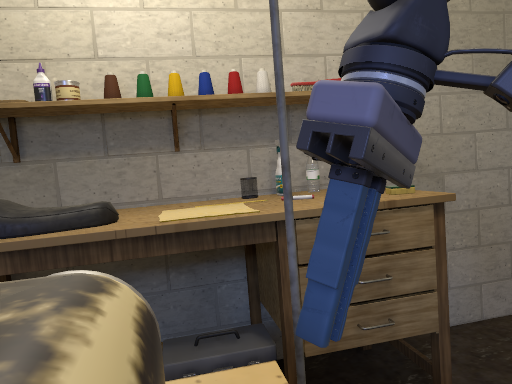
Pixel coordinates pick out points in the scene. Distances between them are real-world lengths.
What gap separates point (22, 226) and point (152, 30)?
43.81 inches

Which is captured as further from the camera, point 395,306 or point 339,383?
point 339,383

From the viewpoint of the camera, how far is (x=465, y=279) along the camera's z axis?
88.91 inches

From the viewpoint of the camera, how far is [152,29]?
5.923ft

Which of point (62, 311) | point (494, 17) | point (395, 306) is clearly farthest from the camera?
point (494, 17)

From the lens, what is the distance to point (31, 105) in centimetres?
149.5

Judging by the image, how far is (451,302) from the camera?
2.246 metres

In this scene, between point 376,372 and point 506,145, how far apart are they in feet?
4.987

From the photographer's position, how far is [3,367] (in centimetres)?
6.1

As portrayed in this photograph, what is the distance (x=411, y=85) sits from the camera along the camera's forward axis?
260mm

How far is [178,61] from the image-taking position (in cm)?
183.9

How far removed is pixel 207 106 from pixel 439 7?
1.618 meters

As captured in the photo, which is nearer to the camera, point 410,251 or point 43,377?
point 43,377

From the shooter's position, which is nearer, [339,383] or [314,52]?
[339,383]

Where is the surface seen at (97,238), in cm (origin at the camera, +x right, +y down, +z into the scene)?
(-46.3, 13.6, 112.0)

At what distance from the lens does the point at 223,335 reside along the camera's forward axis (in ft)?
4.820

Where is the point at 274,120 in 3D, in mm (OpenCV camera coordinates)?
(94, -365, 1956)

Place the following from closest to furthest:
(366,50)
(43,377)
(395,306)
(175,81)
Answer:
1. (43,377)
2. (366,50)
3. (395,306)
4. (175,81)

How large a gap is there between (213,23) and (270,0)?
1.343 meters

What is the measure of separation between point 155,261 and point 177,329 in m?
0.362

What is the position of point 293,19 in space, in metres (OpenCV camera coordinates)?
(0.191, -0.878, 1.950)

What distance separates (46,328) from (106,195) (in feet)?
6.055

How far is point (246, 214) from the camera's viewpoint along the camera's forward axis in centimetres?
124.5
